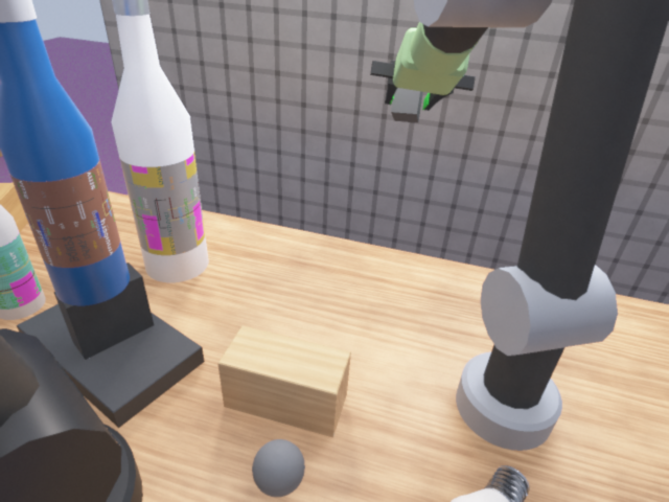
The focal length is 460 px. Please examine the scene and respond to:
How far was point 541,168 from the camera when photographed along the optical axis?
307 millimetres

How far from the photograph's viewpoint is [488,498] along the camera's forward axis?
0.315 meters

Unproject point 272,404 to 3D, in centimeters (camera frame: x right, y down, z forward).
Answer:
(-5.3, 13.0, 39.2)

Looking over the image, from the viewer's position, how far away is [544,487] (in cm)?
36.9

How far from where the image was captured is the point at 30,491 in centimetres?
24.2

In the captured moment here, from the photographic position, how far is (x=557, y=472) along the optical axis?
38.0 cm

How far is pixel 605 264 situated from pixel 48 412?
881mm

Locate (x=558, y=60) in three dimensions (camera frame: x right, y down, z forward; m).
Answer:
(0.334, -0.285, 0.691)

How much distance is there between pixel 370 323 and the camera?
0.513 m

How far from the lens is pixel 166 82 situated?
1.499 feet

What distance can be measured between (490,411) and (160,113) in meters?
0.405

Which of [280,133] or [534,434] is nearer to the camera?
[534,434]

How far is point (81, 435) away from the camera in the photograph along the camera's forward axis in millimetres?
251

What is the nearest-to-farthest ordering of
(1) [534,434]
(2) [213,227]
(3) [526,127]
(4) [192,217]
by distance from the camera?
(1) [534,434]
(4) [192,217]
(2) [213,227]
(3) [526,127]

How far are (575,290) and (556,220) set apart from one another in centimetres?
5.4

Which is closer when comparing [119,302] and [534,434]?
[534,434]

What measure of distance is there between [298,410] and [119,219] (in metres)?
0.431

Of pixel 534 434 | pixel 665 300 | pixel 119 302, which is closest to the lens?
pixel 534 434

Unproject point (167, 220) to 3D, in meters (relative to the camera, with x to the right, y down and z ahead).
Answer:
(-0.182, -0.034, 0.505)

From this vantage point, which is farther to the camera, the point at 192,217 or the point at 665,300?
the point at 665,300

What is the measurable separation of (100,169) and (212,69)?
56.9 cm

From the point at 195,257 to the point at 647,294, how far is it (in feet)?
2.631

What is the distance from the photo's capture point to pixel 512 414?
38.2 centimetres
